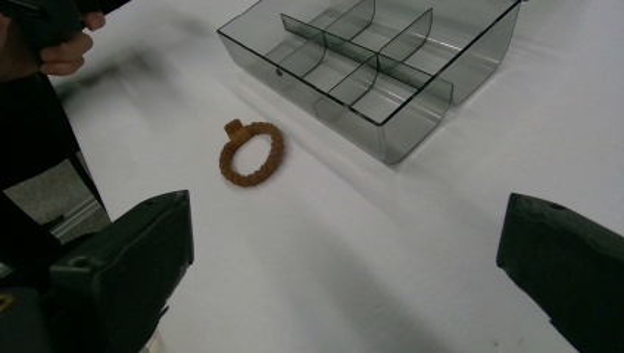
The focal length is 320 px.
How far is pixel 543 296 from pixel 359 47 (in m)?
0.199

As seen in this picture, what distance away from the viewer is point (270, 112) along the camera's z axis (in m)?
0.257

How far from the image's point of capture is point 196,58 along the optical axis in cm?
34.1

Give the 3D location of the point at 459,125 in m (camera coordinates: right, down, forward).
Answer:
(0.093, -0.032, 0.201)

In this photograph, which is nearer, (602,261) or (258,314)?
(602,261)

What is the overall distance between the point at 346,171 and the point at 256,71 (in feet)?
0.402

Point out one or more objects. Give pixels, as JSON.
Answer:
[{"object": "brown beaded bracelet", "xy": [250, 152]}]

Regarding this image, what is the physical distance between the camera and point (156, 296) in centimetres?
6.4

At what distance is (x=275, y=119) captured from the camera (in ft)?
0.823

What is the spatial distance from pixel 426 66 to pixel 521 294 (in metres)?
0.165

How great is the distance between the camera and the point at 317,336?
15.5 cm

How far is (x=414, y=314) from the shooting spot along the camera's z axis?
0.149 meters

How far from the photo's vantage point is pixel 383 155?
18.5 cm

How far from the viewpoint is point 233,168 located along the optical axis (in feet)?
0.768

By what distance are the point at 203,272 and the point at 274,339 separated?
0.061 m

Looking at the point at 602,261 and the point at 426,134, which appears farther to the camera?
the point at 426,134

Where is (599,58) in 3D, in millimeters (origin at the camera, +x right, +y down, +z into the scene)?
(181, -74, 200)

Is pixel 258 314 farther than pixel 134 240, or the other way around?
pixel 258 314
